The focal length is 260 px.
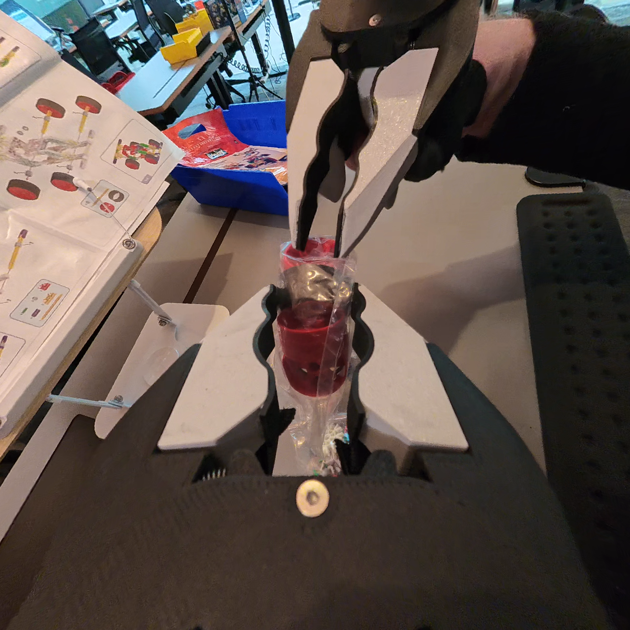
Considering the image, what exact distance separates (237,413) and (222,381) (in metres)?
0.013

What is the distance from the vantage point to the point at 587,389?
0.824ft

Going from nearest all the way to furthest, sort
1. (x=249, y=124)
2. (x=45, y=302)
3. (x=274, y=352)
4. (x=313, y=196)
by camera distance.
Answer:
1. (x=313, y=196)
2. (x=45, y=302)
3. (x=274, y=352)
4. (x=249, y=124)

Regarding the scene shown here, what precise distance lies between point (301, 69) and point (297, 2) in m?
6.569

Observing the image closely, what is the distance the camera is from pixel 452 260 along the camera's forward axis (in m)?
0.377

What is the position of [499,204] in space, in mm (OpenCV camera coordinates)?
(280, -167, 401)

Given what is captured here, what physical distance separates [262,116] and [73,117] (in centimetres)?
37.6

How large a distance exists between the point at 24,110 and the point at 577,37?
49.3cm

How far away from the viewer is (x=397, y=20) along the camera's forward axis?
12.5 cm

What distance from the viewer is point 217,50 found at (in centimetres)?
217.2

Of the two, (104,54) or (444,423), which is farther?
(104,54)

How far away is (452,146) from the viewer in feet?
0.528

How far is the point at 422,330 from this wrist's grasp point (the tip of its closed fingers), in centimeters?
23.7

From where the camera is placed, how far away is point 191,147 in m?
0.543

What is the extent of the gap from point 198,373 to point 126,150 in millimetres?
375

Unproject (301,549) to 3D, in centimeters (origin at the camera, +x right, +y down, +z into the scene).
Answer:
(-0.2, 3.8, 4.3)

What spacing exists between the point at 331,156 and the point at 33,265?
30.3 centimetres

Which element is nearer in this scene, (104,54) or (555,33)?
(555,33)

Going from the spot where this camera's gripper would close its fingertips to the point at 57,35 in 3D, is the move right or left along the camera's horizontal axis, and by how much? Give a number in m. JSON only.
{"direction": "left", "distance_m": 3.034}

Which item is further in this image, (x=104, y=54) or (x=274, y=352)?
(x=104, y=54)

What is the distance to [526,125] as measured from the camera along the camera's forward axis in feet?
0.695

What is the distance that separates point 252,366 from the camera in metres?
0.083

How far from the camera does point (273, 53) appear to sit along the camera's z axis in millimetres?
3282

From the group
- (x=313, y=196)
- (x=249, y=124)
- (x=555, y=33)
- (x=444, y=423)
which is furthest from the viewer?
(x=249, y=124)

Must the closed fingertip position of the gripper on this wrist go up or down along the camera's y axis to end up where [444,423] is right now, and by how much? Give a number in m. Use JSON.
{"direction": "down", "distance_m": 0.043}

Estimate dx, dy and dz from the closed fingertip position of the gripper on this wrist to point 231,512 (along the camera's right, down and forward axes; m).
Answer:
(-0.015, 0.051, -0.104)

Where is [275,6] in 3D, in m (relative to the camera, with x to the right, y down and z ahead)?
(-0.161, -1.253, 1.074)
